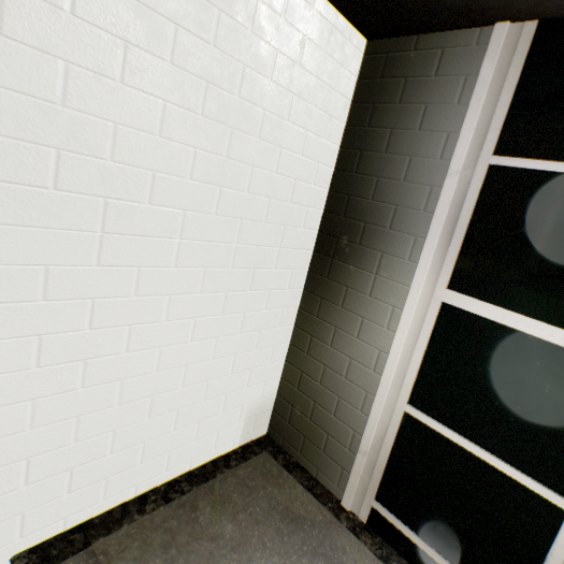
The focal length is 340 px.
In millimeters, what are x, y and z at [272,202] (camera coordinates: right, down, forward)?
(-60, -545, 2339)

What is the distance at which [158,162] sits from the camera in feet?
5.70

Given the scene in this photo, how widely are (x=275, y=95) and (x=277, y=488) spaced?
9.11 feet

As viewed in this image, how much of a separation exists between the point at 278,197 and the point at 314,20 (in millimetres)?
1091

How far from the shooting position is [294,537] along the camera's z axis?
232cm

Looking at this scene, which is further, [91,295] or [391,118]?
[391,118]

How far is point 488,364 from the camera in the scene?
2.10 m

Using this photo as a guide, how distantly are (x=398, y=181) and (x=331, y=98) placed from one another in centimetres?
76

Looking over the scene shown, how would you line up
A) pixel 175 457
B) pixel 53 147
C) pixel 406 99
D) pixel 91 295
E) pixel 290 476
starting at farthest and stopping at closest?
pixel 290 476 → pixel 175 457 → pixel 406 99 → pixel 91 295 → pixel 53 147

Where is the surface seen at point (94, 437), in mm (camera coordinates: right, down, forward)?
(-1047, 871, 2028)

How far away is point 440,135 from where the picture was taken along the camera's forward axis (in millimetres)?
2084

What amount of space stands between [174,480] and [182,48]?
2708 mm

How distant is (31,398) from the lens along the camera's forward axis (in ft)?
5.66

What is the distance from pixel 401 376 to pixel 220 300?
1.37m

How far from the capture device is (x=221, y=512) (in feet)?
7.85

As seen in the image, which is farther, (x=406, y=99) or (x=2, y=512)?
(x=406, y=99)

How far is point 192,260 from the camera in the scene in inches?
81.4

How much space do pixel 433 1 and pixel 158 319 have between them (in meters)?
2.36

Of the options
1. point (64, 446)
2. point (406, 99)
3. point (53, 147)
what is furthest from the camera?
point (406, 99)

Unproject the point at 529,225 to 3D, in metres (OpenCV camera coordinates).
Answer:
(1.46, -0.34, 1.93)

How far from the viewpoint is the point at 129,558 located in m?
2.03

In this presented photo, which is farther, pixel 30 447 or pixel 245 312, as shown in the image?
pixel 245 312

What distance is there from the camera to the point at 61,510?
2.05 meters
